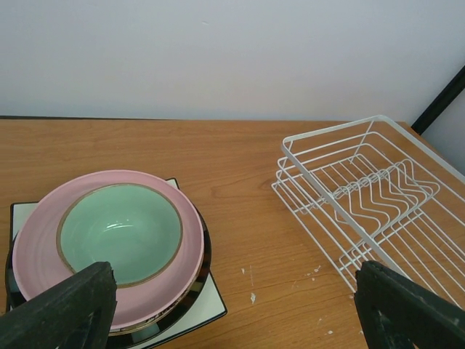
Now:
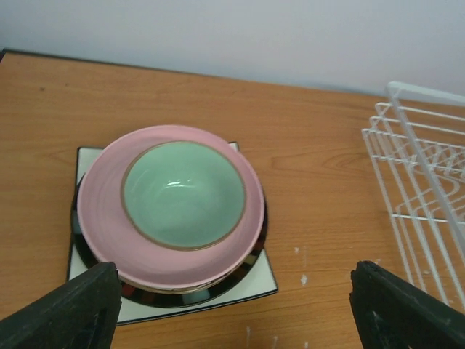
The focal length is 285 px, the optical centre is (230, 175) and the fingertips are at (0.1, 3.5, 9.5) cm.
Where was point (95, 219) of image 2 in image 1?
[33, 274]
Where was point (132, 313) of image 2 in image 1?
out of view
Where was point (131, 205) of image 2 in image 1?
[70, 253]
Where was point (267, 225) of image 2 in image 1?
[210, 251]
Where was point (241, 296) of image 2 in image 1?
[192, 324]
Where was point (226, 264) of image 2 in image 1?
[171, 294]
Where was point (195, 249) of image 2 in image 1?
[138, 284]
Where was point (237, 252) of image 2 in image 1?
[181, 280]
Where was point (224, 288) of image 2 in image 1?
[173, 319]
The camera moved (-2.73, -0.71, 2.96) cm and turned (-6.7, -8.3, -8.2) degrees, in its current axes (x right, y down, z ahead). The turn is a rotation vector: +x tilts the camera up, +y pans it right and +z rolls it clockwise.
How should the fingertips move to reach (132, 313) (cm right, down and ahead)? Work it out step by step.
Same point in image 1: out of view, so can't triangulate
Estimated depth ≈ 27.2 cm
Right of the camera = (x − centre x) × depth / focal length = (132 − 230) × 27.2 / 285 = -9.4 cm
Down from the camera = (y − centre y) × depth / focal length = (313 − 175) × 27.2 / 285 = 13.2 cm
From the fingertips = (right, down, depth) − fingertips = (-9.4, 13.2, 27.2) − (0.1, 3.5, 9.5) = (-9.5, 9.7, 17.7) cm
Between the fingers? no
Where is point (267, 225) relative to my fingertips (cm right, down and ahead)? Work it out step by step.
Same point in image 1: (210, 251)
Lens distortion: small
Without the rotation = (210, 251) rotated by (6.7, 8.3, 8.2) degrees = (243, 216)
Parallax in x = 243 − 267 = -24 px
Pixels from centre = 243 − 230 = 13 px
Depth = (focal length × move right − pixels from centre × move ahead) / parallax = (285 × (-2.73) − 13 × 2.96) / (-24) = (-778.05 − 38.48) / (-24) = -816.53 / (-24) = 34.0 cm
Right of the camera = (x − centre x) × depth / focal length = (267 − 230) × 34.0 / 285 = 4.4 cm
Down from the camera = (y − centre y) × depth / focal length = (225 − 175) × 34.0 / 285 = 6.0 cm
From the fingertips = (right, down, depth) − fingertips = (4.4, 6.0, 34.0) − (0.1, 3.5, 9.5) = (4.3, 2.5, 24.5) cm
Between the fingers? no
